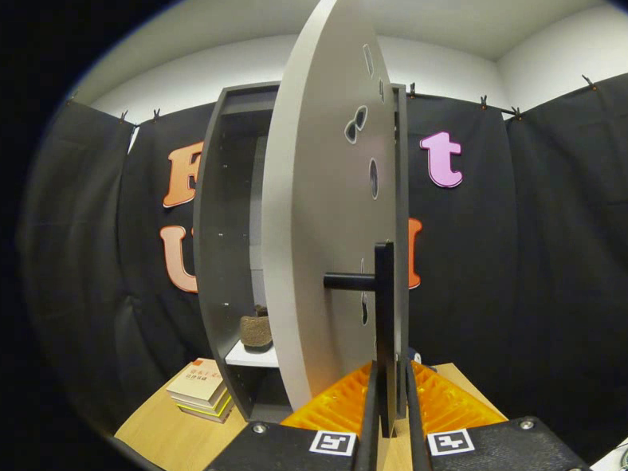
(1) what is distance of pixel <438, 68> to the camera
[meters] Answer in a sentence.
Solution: Pixel <438, 68> sits about 1.03 m away.
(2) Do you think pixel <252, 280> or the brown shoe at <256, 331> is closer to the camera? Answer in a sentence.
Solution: The brown shoe at <256, 331> is nearer.
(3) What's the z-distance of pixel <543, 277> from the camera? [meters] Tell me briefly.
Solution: Close to 0.71 m.
